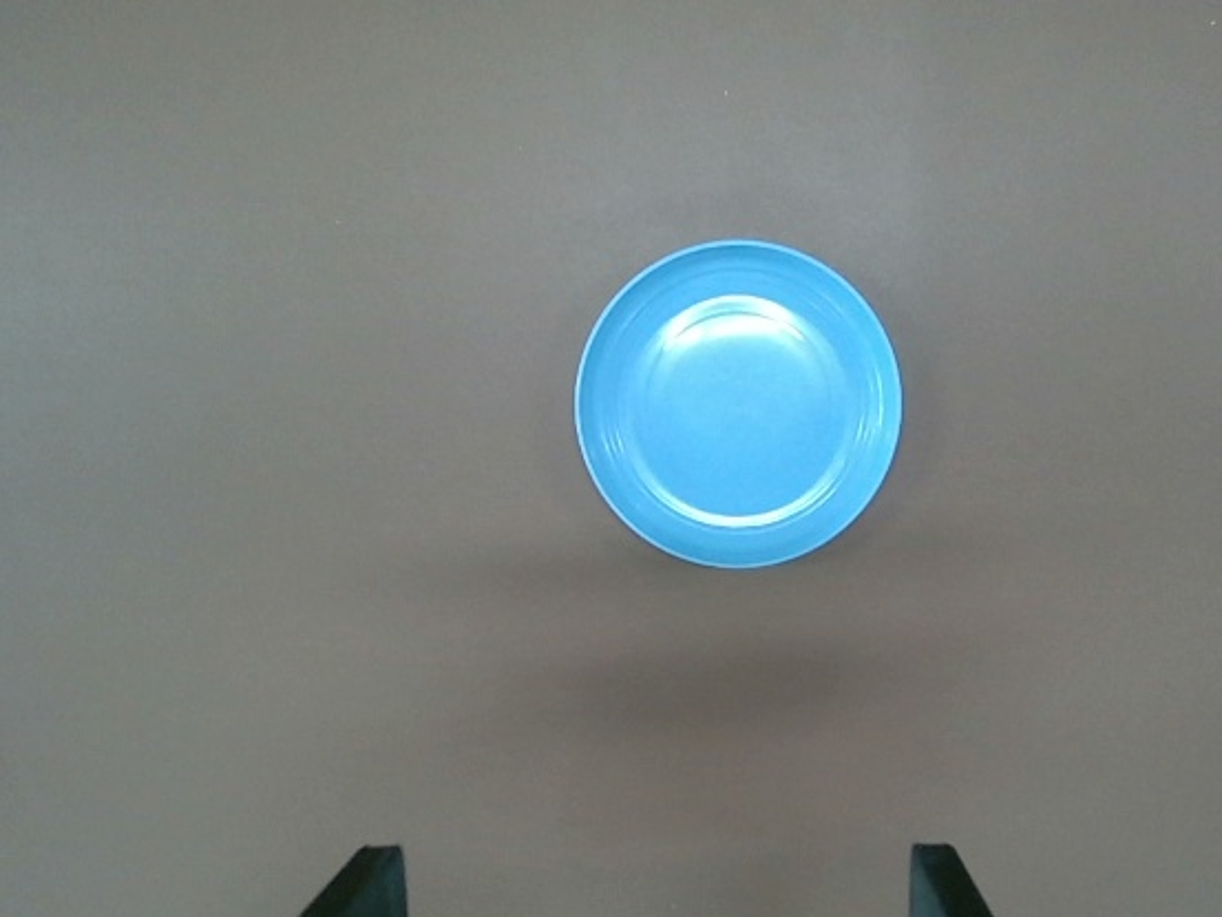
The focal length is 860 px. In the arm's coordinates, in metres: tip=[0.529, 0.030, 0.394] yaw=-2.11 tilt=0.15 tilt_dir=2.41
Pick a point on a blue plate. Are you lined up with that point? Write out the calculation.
Blue plate: pixel (739, 407)
Where the gripper would land: (714, 495)
Error right in the picture ≈ 0.017 m
Error up in the picture ≈ 0.054 m
Picture right, in the arm's axes = (cos(yaw), sin(yaw)) = (cos(-2.11), sin(-2.11)) = (-0.513, -0.858)
Picture up, in the arm's axes = (-sin(yaw), cos(yaw)) = (0.858, -0.513)
Move = error right × picture right + error up × picture up = 0.017 × (-0.513, -0.858) + 0.054 × (0.858, -0.513) = (0.038, -0.042) m
Target = tip + move = (0.529, 0.030) + (0.038, -0.042) = (0.567, -0.012) m
Distance to move = √(0.038² + (-0.042)²) = 0.057 m
Lined up (within 0.02 m)? 0.057 ≥ 0.02, so no
